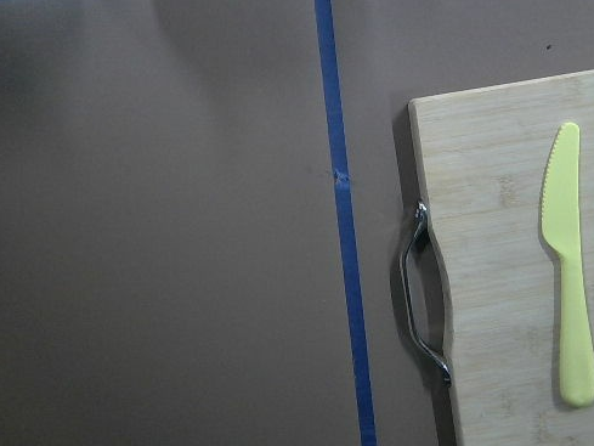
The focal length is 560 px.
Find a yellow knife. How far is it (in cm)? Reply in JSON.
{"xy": [569, 275], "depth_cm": 34.6}
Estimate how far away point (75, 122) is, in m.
0.341
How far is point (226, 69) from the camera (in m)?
0.344
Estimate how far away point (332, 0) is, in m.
0.344
